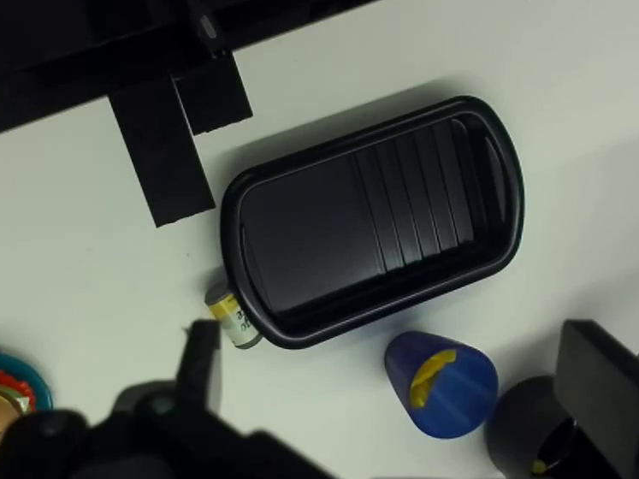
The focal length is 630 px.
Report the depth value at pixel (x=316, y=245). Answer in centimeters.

52.8 centimeters

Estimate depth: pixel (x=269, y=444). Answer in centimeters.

9.6 centimeters

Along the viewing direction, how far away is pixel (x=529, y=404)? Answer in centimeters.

59.2 centimeters

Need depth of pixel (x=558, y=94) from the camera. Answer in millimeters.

575 millimeters

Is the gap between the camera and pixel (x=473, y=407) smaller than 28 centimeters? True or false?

false

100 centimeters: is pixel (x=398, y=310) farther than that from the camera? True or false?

false

